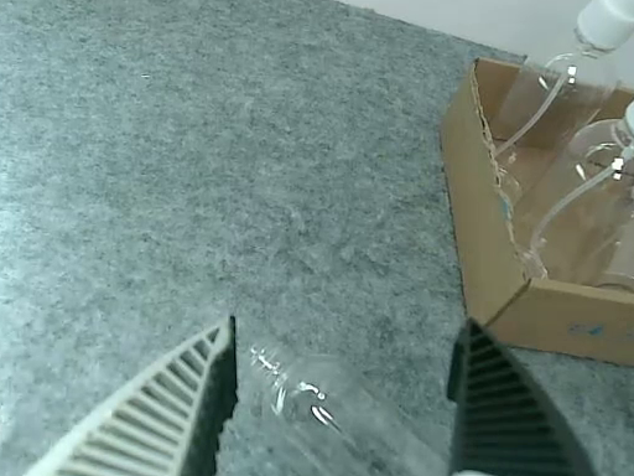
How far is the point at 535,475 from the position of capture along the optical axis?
0.08 meters

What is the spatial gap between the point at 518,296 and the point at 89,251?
0.21 meters

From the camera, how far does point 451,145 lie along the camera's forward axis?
0.38 m

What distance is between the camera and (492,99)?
394 millimetres

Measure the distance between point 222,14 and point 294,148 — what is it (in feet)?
0.47

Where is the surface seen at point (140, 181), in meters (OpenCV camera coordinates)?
(-0.101, -0.032, 0.316)

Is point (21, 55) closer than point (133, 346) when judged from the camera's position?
No

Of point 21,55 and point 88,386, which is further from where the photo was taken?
point 21,55

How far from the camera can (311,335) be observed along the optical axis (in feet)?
0.92

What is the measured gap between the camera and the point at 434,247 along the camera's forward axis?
0.34 m

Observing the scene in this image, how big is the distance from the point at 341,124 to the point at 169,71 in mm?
122

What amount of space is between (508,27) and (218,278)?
0.39 metres

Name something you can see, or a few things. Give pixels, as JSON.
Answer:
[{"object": "uncapped bottle", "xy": [332, 417]}]

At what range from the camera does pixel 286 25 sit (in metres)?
0.44

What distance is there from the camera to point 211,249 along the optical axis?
0.986 ft

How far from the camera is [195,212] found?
313mm

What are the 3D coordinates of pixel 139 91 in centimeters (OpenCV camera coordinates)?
(-11.5, -9.5, 36.1)
